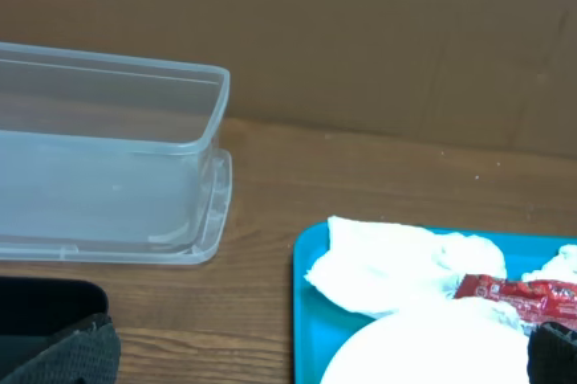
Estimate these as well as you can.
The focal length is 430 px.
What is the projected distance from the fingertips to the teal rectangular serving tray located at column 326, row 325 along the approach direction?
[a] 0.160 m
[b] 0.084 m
a
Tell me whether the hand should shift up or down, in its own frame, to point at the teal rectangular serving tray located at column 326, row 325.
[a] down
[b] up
a
